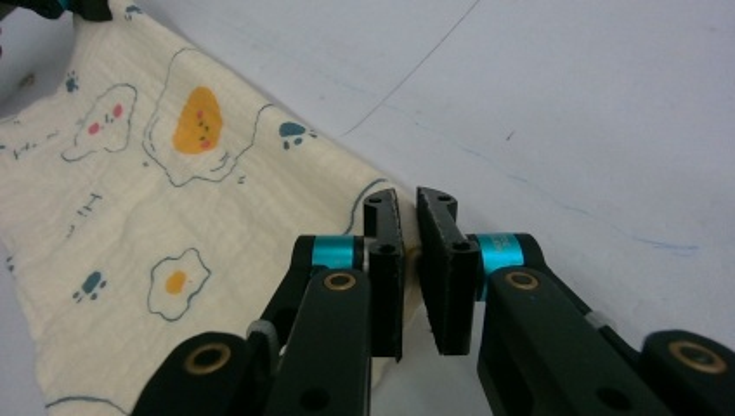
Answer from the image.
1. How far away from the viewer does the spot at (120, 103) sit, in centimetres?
Roughly 22.7 cm.
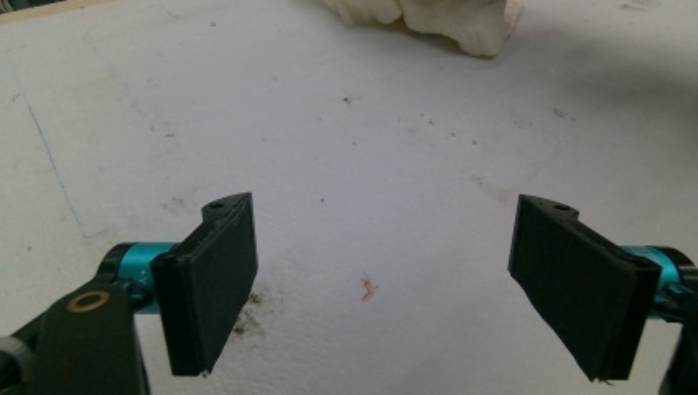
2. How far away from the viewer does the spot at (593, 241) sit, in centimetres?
Roughly 7.5 cm.
